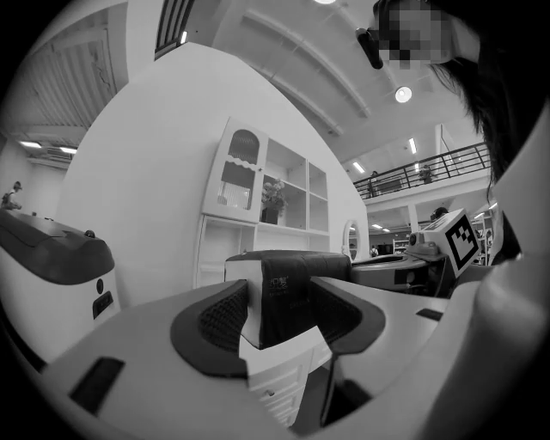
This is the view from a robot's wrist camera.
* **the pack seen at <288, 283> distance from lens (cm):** 10
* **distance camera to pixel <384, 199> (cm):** 319
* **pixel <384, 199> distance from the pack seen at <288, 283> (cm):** 451
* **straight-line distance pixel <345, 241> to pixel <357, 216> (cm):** 74
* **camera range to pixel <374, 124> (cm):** 362
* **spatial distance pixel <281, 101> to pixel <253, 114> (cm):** 71
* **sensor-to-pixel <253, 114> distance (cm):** 111
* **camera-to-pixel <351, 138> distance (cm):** 449
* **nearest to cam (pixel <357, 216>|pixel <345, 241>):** pixel <345, 241>
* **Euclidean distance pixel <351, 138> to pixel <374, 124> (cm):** 110
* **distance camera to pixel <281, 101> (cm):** 144
